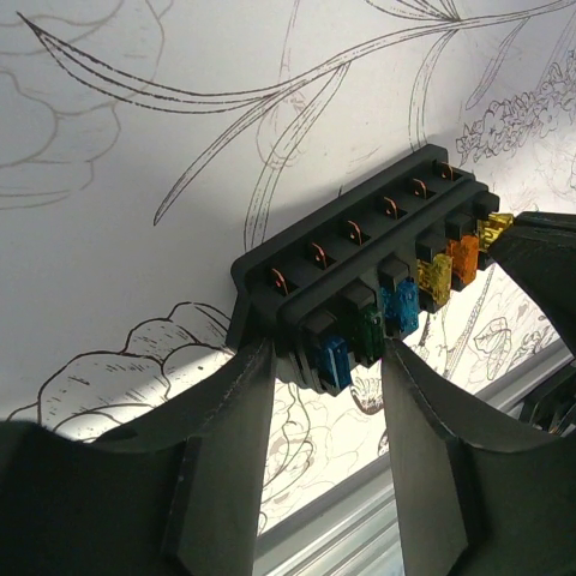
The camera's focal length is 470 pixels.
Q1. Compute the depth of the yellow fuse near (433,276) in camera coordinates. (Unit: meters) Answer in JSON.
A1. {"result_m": 0.156}

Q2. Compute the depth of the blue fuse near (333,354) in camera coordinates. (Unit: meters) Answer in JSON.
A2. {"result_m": 0.132}

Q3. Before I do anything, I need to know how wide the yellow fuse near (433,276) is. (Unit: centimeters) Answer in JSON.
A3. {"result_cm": 1.1}

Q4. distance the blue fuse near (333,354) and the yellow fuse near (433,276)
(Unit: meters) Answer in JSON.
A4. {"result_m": 0.047}

